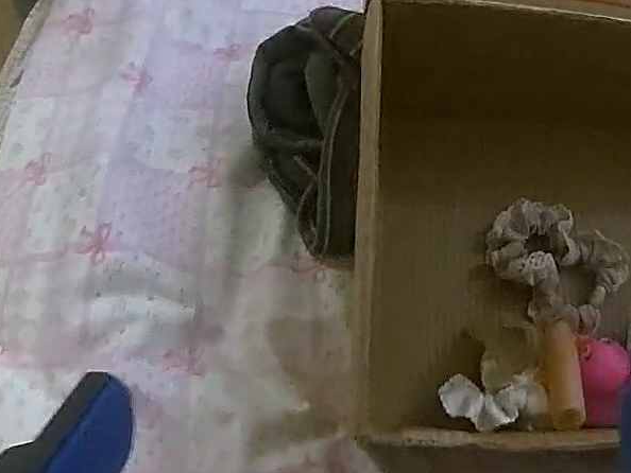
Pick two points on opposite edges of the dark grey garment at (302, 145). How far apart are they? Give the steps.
Actual span ≈ 12.7 cm
Edges: (299, 230), (307, 16)
Span in the image = √((307 − 299)² + (230 − 16)²) = 214 px
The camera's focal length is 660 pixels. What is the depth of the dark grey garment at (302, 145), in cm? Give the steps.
Depth = focal length × actual span / span in the image = 660 × 12.7 / 214 = 39.2 cm
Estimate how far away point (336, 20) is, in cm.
37.0
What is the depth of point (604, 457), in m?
0.279
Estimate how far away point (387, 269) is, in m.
0.329
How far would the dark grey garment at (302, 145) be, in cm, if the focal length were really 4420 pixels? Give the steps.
Depth = focal length × actual span / span in the image = 4420 × 12.7 / 214 = 262.3 cm
